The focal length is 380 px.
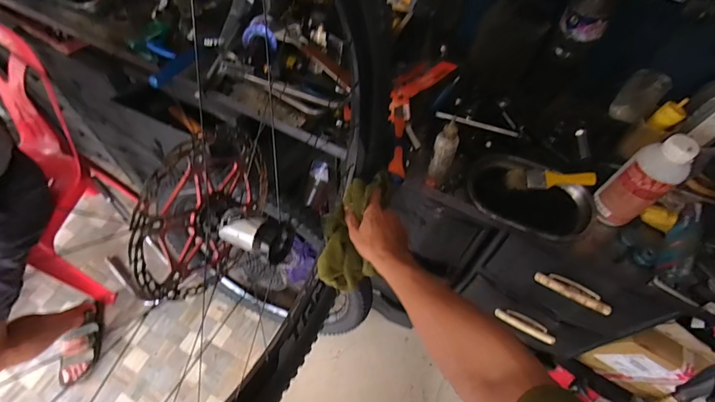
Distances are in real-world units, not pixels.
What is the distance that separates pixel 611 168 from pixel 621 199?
0.126 m

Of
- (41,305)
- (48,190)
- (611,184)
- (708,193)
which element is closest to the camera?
(611,184)

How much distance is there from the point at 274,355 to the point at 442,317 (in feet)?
0.968

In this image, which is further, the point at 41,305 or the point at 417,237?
the point at 41,305

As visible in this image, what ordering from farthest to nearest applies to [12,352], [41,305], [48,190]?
[41,305], [48,190], [12,352]

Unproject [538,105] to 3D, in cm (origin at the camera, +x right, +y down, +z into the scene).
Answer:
(37.9, -20.1, 79.3)

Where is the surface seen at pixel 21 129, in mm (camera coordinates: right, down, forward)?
(-1095, -233, 1233)

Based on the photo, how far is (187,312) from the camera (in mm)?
1394

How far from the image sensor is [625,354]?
0.913 m

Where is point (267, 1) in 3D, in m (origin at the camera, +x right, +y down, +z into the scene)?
(-0.211, -0.467, 0.886)

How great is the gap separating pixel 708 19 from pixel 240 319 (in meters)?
1.493

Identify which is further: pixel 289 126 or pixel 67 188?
pixel 67 188

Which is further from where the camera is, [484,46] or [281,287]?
[281,287]

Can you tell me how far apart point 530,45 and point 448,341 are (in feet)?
2.023

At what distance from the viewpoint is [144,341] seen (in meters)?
1.338

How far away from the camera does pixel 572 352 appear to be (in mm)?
925

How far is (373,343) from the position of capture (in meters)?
1.333

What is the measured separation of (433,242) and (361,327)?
64.7 centimetres

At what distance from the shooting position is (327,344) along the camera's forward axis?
4.429 ft

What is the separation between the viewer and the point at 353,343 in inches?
52.75

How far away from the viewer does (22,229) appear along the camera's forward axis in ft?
3.343

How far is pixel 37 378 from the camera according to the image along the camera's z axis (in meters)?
1.256

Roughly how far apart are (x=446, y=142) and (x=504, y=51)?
0.287m
